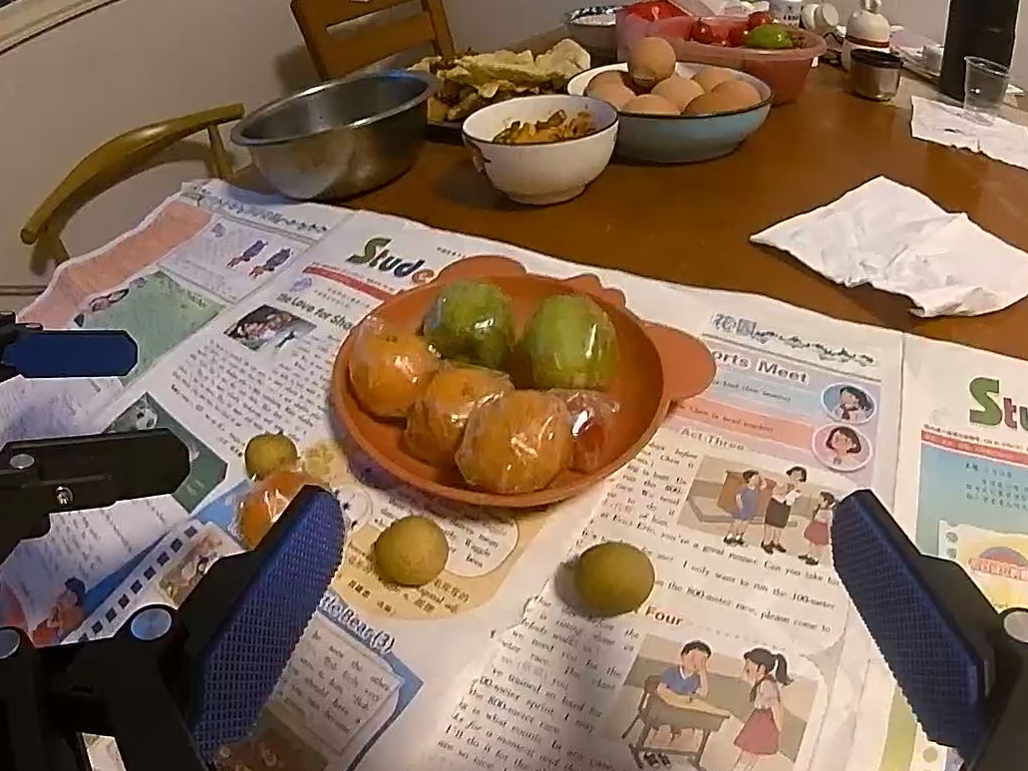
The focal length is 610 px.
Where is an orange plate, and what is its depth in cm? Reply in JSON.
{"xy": [662, 368], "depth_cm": 25.5}
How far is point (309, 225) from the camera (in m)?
0.429
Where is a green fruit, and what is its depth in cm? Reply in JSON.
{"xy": [568, 341], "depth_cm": 25.7}
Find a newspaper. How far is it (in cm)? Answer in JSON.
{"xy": [474, 769], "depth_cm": 15.0}
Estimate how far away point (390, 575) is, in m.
0.198
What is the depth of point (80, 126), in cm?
76.7
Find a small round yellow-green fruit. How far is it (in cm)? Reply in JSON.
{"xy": [413, 549], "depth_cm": 19.5}
